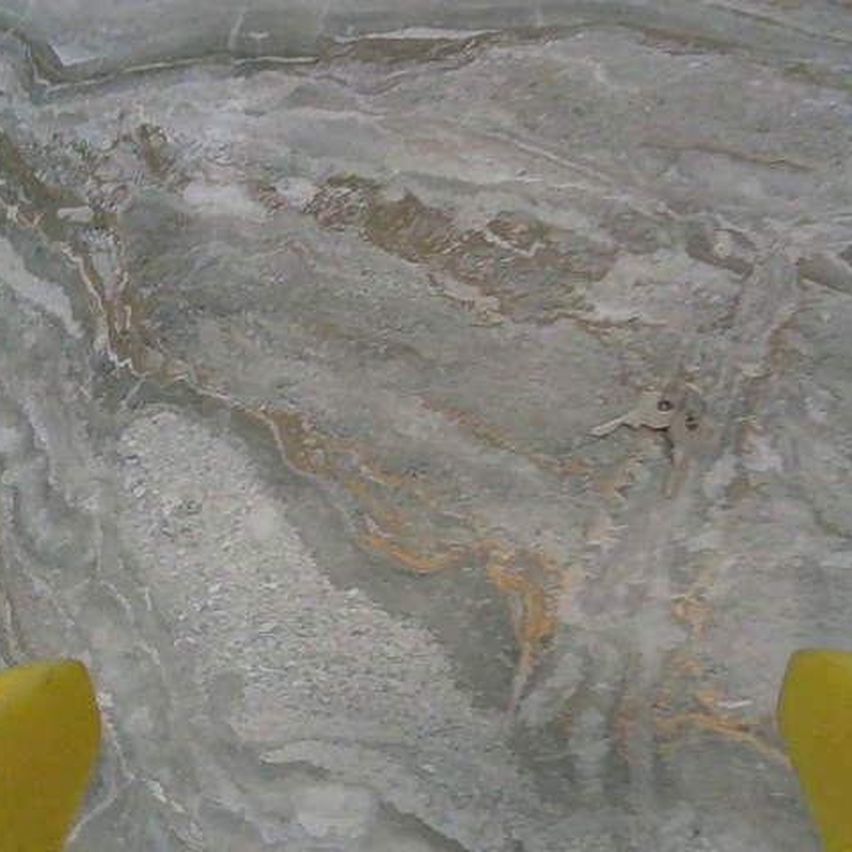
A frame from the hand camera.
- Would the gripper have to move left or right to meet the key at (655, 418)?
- right
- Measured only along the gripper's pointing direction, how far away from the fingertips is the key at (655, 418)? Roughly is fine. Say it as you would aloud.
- fifteen centimetres
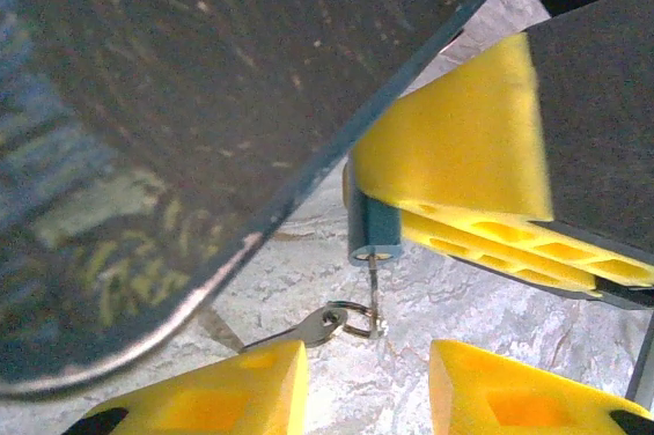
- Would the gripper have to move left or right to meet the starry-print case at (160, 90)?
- left
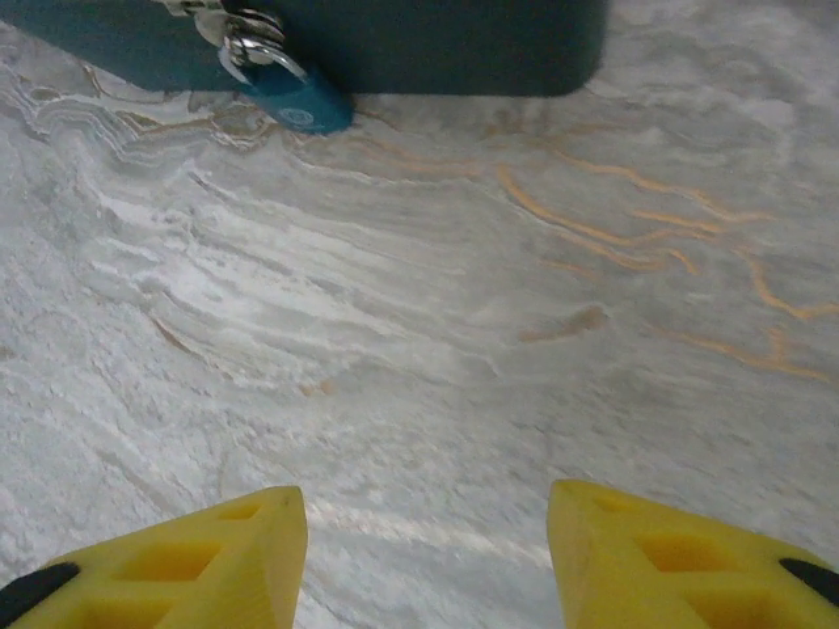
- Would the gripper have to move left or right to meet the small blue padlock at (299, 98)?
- left
